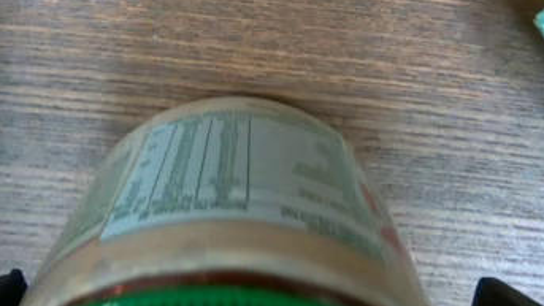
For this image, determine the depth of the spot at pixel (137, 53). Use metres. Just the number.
0.105

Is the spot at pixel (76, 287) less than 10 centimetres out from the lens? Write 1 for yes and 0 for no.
1

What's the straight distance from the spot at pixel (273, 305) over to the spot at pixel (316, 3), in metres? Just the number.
0.066

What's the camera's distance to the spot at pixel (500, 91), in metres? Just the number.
0.112

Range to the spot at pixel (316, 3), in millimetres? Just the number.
102

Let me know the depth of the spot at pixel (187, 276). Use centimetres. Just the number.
5.8

